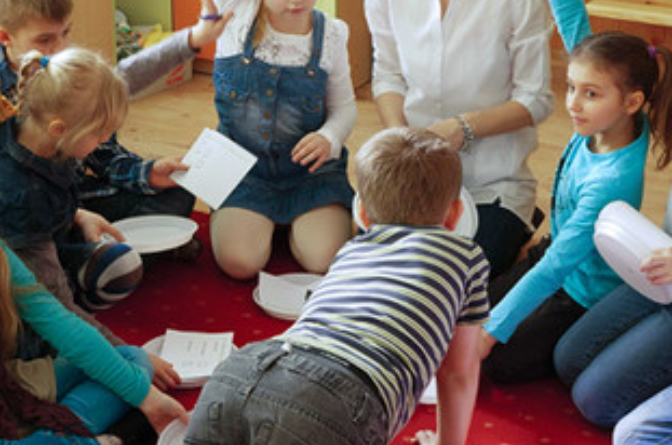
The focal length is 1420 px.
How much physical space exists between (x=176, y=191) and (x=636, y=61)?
127cm

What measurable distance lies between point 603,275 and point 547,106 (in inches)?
18.4

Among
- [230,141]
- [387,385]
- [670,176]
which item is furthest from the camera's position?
[670,176]

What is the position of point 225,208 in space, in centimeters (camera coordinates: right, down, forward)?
(-26, -3, 336)

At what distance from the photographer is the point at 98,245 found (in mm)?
3101

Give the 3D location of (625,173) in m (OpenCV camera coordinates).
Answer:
(0.55, -0.09, 2.72)

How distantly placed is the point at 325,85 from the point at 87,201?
25.6 inches

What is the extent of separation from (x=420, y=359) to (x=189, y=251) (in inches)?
57.7

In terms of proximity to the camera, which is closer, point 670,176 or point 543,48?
point 543,48

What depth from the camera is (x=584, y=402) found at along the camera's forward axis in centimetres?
276

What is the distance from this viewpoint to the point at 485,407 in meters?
2.83

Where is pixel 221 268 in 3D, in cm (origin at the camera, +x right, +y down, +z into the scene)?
(-27, 11, 337)

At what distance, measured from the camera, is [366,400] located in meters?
1.97

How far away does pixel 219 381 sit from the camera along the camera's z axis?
2007 millimetres

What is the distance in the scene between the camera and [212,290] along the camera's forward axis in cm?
330

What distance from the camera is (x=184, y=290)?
10.8 feet

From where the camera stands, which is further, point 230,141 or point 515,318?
point 230,141

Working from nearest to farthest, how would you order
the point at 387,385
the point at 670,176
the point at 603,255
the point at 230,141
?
the point at 387,385
the point at 603,255
the point at 230,141
the point at 670,176

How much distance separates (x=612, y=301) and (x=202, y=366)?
2.73ft

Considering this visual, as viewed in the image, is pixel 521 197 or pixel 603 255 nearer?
pixel 603 255

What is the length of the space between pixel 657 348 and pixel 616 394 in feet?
0.38

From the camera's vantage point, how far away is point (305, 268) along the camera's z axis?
131 inches

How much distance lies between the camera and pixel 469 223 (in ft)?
9.57
